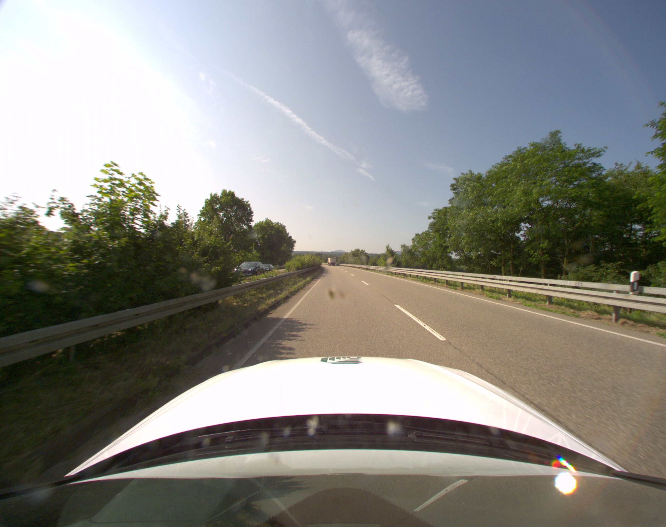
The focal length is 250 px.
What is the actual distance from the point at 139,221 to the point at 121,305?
1.65 meters

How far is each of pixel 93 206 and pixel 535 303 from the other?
41.1ft

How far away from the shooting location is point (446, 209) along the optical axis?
32958mm

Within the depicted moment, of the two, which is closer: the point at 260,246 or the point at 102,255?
the point at 102,255

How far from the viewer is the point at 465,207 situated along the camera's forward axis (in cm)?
2881

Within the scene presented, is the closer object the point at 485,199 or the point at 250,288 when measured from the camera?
the point at 250,288

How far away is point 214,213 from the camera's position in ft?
137

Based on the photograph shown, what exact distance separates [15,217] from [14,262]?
77 centimetres

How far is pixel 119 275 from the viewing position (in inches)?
148

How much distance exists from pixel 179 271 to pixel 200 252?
1397mm

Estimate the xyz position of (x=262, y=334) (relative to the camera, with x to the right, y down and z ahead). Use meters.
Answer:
(-1.64, 1.58, 5.48)

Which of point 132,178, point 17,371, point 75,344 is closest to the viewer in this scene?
point 17,371

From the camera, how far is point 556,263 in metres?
27.9

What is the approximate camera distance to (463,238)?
25007 mm

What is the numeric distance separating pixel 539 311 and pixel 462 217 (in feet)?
66.3

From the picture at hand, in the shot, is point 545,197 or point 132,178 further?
point 545,197

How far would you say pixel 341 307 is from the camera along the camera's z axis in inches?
337

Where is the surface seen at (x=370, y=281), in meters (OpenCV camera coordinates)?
(2.53, 1.49, 19.04)

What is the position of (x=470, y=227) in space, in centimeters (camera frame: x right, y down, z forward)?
(1279, -327, 2408)

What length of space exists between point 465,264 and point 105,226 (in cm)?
4106

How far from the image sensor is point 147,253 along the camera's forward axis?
15.1 feet

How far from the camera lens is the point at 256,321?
21.8ft

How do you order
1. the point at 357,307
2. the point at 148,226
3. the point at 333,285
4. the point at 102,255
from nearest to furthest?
1. the point at 102,255
2. the point at 148,226
3. the point at 357,307
4. the point at 333,285
